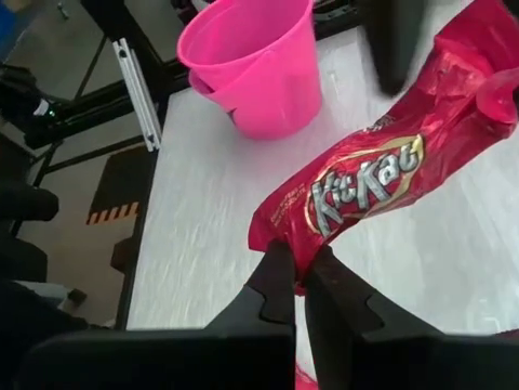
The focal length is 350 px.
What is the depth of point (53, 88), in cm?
274.3
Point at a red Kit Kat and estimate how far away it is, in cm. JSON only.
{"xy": [389, 185], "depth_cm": 9.3}
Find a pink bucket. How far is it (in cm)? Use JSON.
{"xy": [248, 60], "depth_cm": 30.2}
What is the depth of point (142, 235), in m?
0.395
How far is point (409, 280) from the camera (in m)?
0.269
